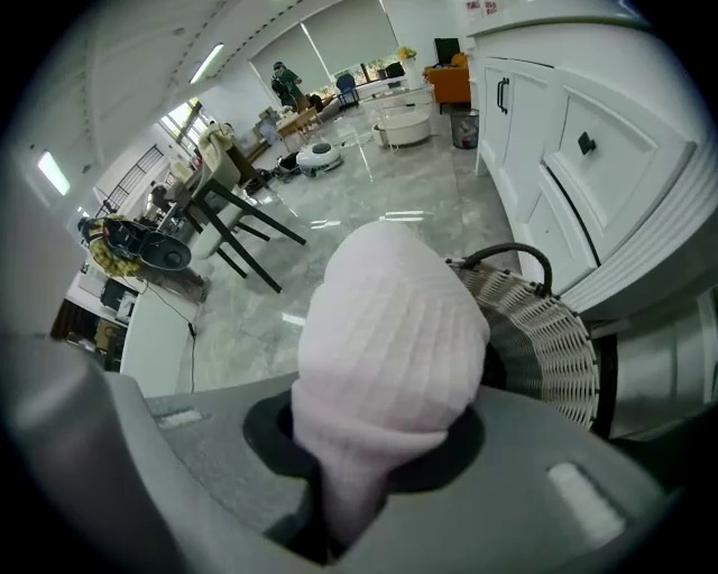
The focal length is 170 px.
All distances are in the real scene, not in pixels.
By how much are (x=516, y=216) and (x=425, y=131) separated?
1.222m

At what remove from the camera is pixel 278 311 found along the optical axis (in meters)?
0.906

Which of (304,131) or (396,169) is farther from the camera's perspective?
(304,131)

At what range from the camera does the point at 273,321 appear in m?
0.888

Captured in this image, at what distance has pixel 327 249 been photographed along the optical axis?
38.43 inches

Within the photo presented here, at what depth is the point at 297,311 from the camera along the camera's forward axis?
0.858 meters

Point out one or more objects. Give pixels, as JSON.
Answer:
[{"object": "cloth", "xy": [393, 336]}, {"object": "basket wall", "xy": [543, 336]}]

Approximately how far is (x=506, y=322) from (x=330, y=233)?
3.198ft

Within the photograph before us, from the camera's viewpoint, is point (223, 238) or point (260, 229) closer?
point (223, 238)

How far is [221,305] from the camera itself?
1.166 m

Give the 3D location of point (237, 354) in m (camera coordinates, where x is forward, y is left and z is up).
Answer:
(0.881, 0.792, -0.458)

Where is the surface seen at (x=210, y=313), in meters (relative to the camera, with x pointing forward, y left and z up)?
(1.190, 1.344, -0.274)

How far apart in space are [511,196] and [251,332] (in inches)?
56.38

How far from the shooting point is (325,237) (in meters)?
1.029

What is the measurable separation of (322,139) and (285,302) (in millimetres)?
2686

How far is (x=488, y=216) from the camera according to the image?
70.7 centimetres

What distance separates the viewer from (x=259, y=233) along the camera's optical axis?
1192 millimetres

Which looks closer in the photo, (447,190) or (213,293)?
(447,190)
